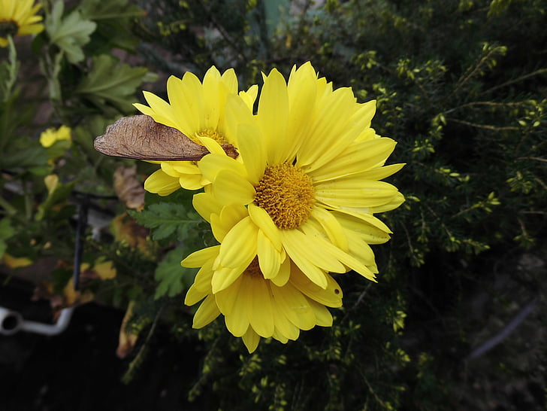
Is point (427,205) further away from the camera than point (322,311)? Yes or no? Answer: yes
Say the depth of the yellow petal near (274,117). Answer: 0.101 meters
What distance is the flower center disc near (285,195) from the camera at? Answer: 0.110 meters
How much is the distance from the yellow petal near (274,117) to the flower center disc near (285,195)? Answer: 0.023 meters
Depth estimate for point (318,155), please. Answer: 0.116 meters
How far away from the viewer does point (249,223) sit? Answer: 0.098 meters
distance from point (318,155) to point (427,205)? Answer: 0.066 meters
